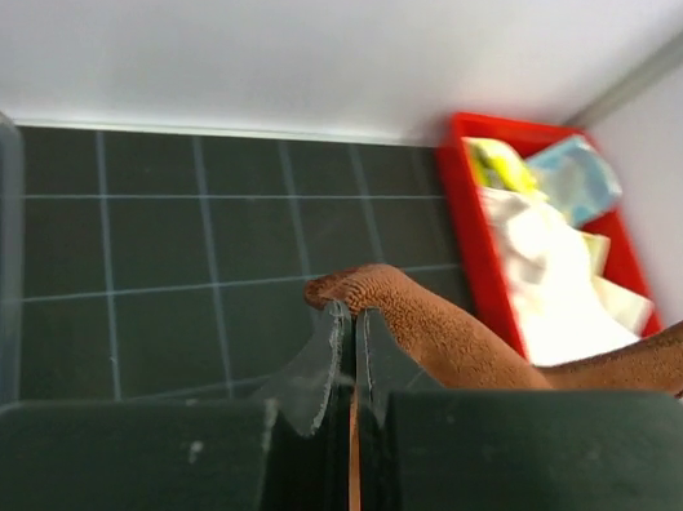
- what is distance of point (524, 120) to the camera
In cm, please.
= 80.8
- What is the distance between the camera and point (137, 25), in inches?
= 18.5
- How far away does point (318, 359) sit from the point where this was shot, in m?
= 0.101
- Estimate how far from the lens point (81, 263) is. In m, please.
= 0.514
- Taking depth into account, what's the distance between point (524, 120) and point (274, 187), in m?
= 0.438
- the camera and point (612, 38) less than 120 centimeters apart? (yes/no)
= yes
